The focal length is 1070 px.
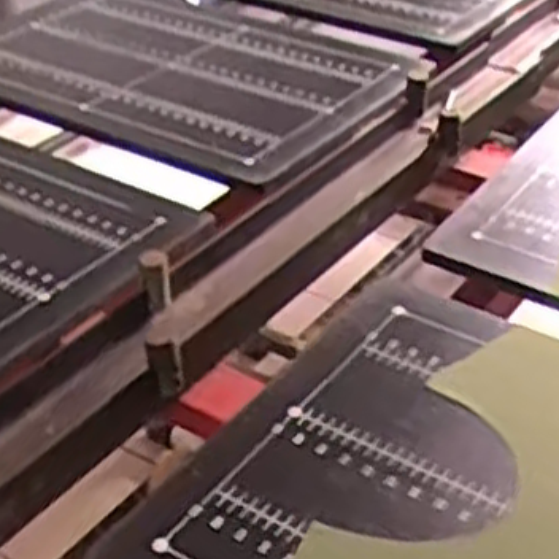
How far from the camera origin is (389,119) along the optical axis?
1206 mm

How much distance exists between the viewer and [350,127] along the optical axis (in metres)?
1.208

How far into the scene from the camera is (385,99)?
1219 mm

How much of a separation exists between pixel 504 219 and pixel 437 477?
14.09 inches

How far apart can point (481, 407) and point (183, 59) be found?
0.702 meters

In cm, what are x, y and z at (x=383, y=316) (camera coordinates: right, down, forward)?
(9.0, 3.2, 91.6)

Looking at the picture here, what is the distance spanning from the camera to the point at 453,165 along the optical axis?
117.8 cm

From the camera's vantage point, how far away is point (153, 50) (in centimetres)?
138.2

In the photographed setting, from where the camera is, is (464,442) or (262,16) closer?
(464,442)

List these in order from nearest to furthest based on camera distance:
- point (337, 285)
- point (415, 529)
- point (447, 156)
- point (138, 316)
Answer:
point (415, 529) → point (138, 316) → point (447, 156) → point (337, 285)

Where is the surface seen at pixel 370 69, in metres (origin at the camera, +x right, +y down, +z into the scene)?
(0.113, -0.261, 1.312)

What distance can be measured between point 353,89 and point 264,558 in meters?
0.684

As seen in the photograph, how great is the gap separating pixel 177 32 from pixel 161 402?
28.47 inches

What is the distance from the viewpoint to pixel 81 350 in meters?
0.905

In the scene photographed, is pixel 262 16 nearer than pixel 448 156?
No

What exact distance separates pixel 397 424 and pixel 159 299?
23.2 cm

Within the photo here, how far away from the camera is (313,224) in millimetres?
1031

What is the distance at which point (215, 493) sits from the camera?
2.514 feet

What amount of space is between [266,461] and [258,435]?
0.027 metres

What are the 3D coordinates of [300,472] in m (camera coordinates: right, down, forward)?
(0.016, 0.140, 0.782)

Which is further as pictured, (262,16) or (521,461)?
(262,16)

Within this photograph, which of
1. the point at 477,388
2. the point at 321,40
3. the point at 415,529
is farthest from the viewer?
the point at 321,40

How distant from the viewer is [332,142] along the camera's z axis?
1.200 meters
